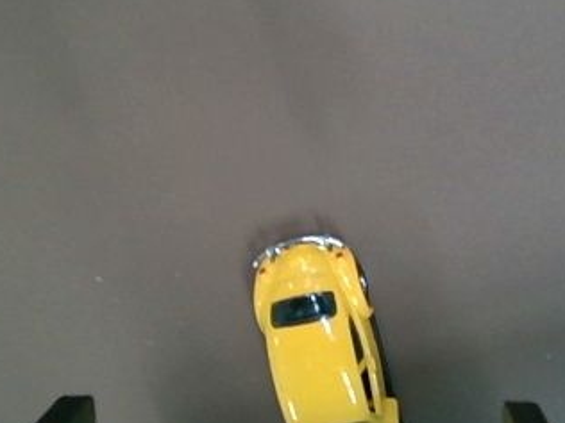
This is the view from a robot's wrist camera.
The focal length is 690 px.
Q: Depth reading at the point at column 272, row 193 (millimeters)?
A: 294 millimetres
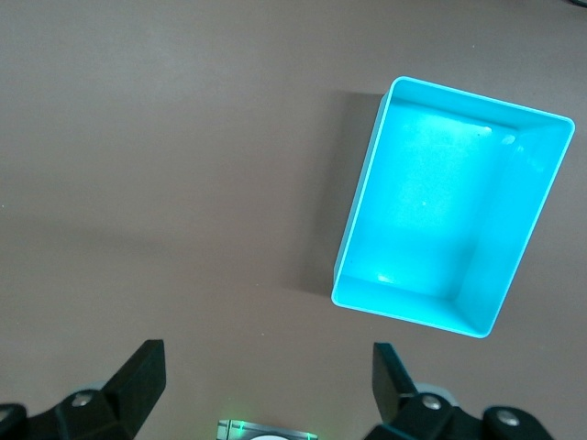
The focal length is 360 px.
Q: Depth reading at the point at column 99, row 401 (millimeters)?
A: 106 millimetres
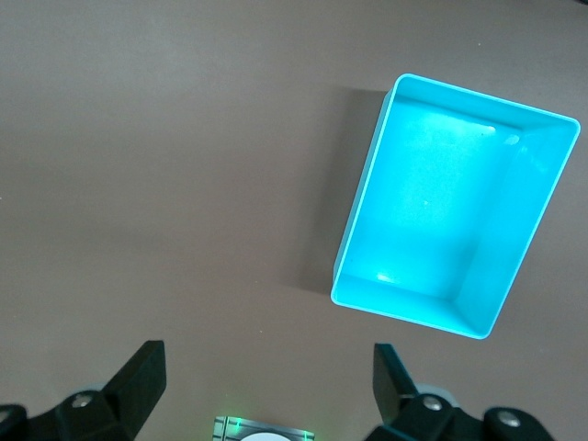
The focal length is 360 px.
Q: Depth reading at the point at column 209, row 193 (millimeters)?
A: 578 millimetres
